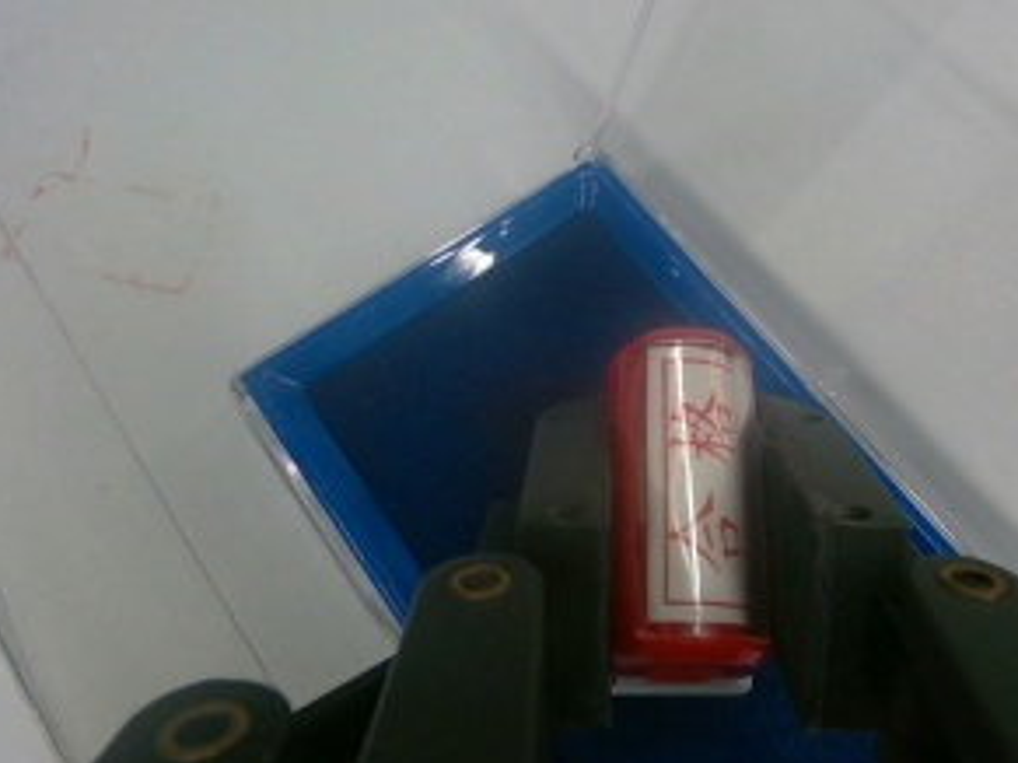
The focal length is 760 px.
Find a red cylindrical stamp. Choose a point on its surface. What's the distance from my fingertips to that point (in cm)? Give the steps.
Where the fingertips would meet: at (671, 463), depth ≈ 11.2 cm
Red cylindrical stamp: at (680, 393), depth ≈ 9.4 cm
Ahead = object depth − fingertip depth = 9.4 − 11.2 = -1.8 cm
Right of the fingertips ≈ 0.0 cm
Down from the fingertips ≈ -1.0 cm
Total distance = √(ahead² + right² + down²) = √((-1.8)² + 0.0² + (-1.0)²) = 2.1 cm
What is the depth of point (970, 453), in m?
0.154
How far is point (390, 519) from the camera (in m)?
0.131
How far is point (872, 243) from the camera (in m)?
0.170
